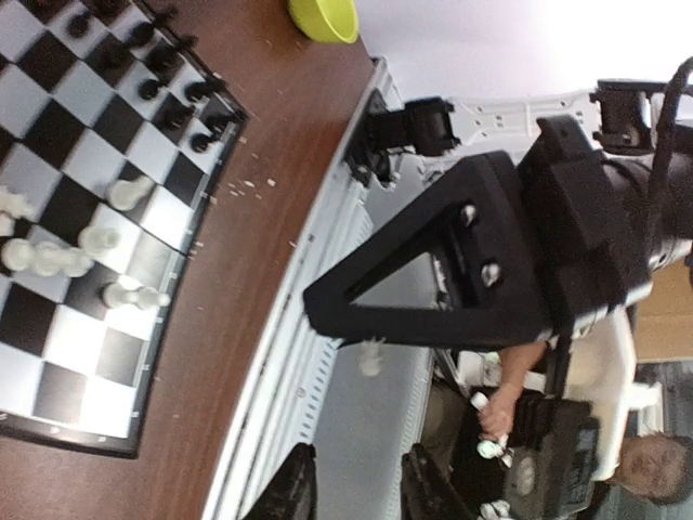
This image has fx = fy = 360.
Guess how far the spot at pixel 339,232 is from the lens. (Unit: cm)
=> 46.1 cm
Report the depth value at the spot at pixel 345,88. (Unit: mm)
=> 495 mm
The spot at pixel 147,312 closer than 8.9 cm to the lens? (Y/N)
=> N
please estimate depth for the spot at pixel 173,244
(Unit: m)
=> 0.225 m
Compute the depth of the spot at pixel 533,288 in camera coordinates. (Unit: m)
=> 0.093 m
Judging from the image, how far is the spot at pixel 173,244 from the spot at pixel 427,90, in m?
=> 0.650 m
